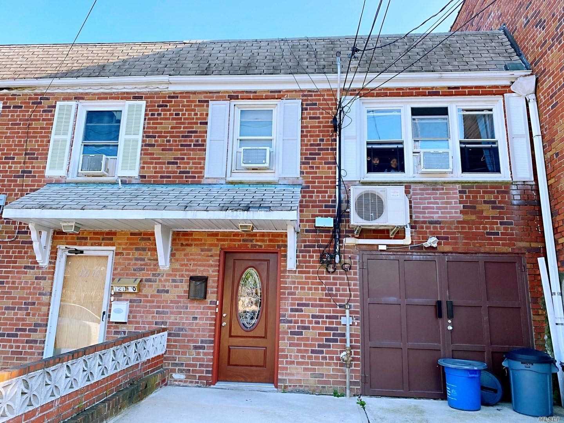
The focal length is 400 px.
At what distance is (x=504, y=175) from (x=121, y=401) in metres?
6.50

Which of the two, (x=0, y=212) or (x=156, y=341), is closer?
(x=156, y=341)

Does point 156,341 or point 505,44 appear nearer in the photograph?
point 156,341

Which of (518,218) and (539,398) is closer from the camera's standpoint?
(539,398)

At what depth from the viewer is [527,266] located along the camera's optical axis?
6.14 meters

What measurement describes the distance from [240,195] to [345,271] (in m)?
2.04

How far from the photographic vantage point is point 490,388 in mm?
5551

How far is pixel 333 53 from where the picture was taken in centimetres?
769

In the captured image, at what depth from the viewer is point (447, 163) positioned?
21.5 feet

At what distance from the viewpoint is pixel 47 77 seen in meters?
7.48

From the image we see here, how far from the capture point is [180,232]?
6.62 metres

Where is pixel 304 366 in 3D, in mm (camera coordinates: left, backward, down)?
(-336, -6012, 2344)

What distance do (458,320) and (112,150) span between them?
647 cm

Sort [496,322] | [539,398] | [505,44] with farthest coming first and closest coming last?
[505,44] → [496,322] → [539,398]

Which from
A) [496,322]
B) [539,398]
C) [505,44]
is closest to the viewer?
[539,398]

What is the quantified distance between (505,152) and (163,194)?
565 centimetres

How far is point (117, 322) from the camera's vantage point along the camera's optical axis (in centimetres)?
639

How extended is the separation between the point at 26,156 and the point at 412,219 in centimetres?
682

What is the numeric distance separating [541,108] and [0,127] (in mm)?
9465

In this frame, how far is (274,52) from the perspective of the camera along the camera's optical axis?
783 centimetres

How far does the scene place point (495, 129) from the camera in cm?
677

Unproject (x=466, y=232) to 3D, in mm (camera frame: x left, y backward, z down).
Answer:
(-2949, -6328, 335)

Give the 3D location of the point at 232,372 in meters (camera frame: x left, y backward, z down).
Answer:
(0.79, -6.27, 2.54)
